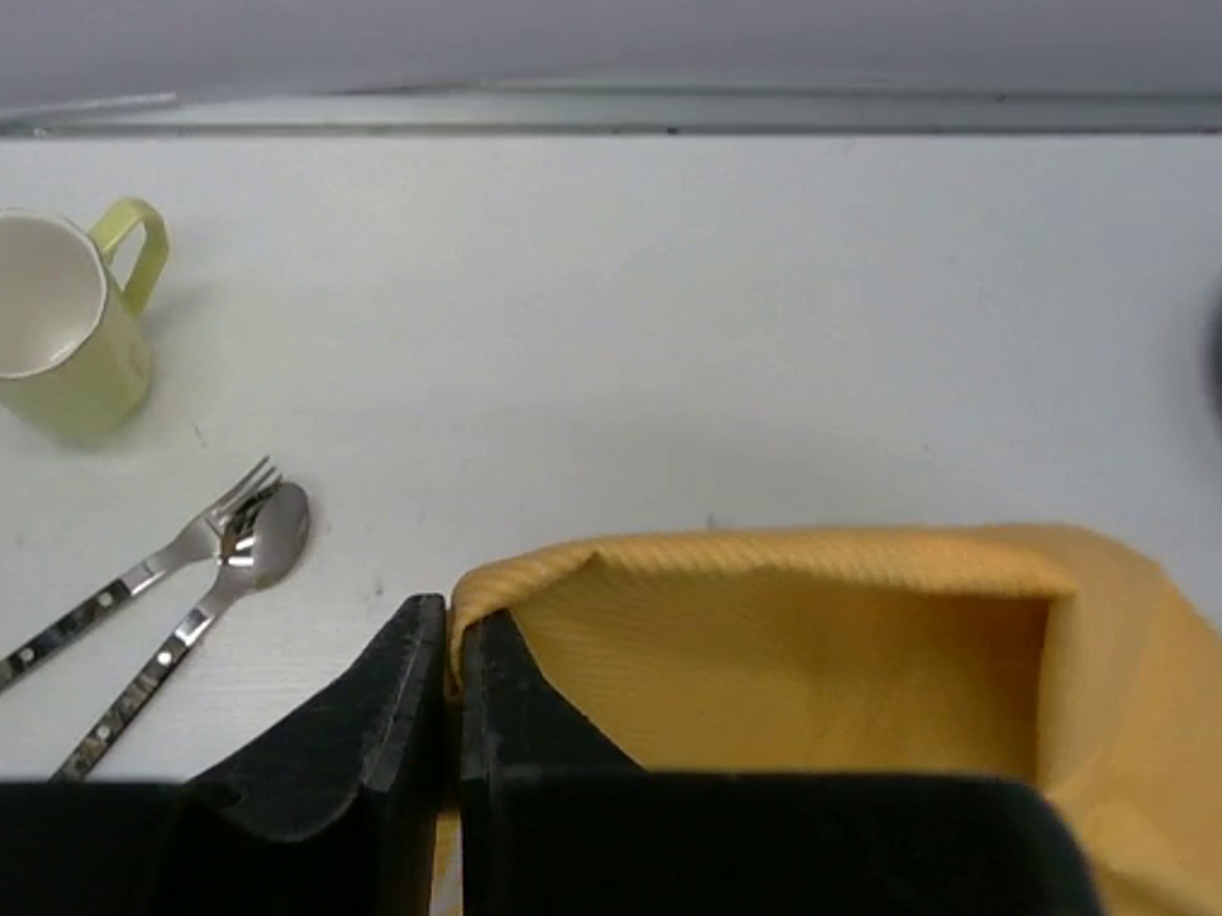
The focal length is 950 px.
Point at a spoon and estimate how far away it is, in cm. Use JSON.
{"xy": [266, 541], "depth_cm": 49.5}
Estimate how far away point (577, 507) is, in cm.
52.7
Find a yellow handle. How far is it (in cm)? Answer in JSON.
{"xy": [126, 215], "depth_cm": 44.4}
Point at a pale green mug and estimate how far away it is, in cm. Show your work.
Position in the image: (30, 314)
Edge pixels: (36, 212), (59, 435)
Size in the image = √((59 − 36)² + (435 − 212)²) = 224 px
True size ≈ 11.2 cm
Distance = focal length × true size ÷ size in the image = 950 × 11.2 ÷ 224 = 47.5 cm
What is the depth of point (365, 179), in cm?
57.8
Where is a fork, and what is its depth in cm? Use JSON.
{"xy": [196, 543], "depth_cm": 50.3}
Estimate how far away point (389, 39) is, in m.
0.561
